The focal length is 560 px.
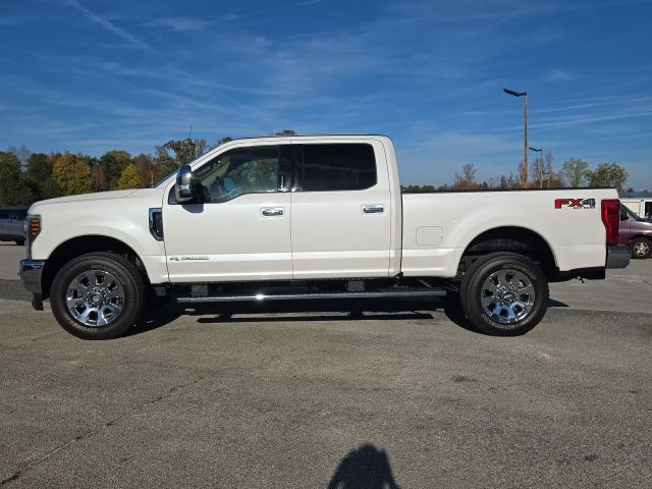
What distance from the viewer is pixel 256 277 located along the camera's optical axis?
6.00 m

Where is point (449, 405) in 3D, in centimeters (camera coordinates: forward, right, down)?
(407, 91, 118)

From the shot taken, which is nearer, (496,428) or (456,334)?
(496,428)

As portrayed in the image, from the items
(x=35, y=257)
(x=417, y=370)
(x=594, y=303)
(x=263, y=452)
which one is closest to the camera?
(x=263, y=452)

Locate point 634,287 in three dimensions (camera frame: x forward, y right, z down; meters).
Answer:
(10.03, 5.56, 0.78)

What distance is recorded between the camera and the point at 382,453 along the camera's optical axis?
334cm

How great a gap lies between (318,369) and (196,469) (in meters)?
1.92

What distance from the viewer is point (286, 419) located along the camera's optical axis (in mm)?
3848

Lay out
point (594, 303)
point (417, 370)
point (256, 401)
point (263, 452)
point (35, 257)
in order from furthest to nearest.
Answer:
point (594, 303) → point (35, 257) → point (417, 370) → point (256, 401) → point (263, 452)

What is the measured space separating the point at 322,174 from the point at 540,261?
2.77m

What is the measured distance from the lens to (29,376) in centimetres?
482

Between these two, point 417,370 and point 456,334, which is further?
point 456,334

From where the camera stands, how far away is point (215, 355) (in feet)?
17.9

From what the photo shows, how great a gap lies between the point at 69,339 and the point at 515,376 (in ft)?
15.2

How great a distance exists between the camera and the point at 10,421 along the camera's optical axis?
12.6 ft

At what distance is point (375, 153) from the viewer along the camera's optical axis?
618 cm

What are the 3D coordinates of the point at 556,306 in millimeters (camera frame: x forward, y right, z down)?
(8000, 3319, 886)

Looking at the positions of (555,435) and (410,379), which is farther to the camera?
(410,379)

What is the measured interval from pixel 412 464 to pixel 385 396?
1.07m

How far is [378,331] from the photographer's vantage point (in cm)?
630

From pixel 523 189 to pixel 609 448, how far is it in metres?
3.31

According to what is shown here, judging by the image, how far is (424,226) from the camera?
6016mm

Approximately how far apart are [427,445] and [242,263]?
10.2 feet
